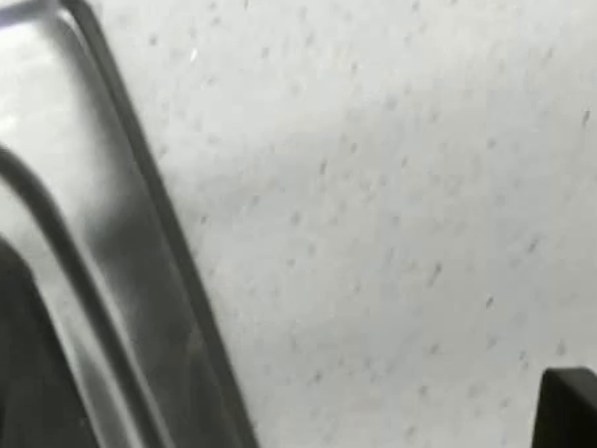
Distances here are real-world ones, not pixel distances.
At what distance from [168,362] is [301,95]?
0.096m

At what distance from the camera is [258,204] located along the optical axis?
12.39 inches

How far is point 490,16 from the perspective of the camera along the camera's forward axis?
0.321 m

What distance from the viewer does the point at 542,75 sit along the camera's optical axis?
32.9 centimetres

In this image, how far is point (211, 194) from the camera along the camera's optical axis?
310mm

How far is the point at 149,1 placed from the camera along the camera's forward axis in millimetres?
295

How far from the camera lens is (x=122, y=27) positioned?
0.966ft

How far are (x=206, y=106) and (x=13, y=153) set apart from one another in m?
0.062

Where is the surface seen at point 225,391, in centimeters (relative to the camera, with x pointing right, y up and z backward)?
(-2.4, -5.6, -32.3)

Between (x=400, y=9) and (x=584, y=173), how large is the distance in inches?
3.21

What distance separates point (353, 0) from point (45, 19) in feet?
0.308

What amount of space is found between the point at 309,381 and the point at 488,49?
119 mm

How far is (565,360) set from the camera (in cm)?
35.0

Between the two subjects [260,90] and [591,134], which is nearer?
[260,90]

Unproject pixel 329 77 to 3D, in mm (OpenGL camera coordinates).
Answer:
(8, 45, -313)

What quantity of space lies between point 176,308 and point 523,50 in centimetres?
13.4

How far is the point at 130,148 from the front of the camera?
0.984 ft

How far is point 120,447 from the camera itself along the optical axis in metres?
0.320

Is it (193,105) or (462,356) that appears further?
(462,356)

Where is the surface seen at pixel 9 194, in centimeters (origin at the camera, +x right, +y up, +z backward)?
(-9.0, 1.0, -29.4)

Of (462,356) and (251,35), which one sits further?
(462,356)
